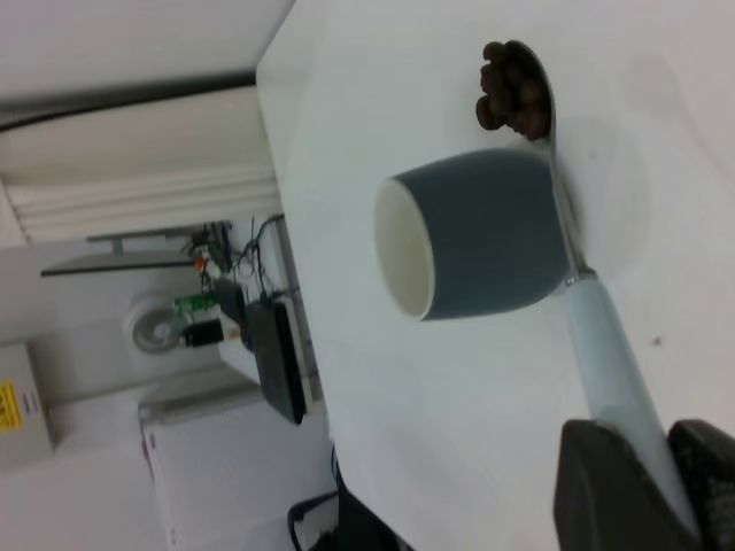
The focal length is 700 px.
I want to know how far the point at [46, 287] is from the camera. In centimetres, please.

324.8 cm.

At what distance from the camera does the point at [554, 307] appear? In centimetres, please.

41.7 cm.

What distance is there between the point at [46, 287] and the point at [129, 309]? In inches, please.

14.7 in.

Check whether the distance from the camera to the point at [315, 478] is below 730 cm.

Yes.

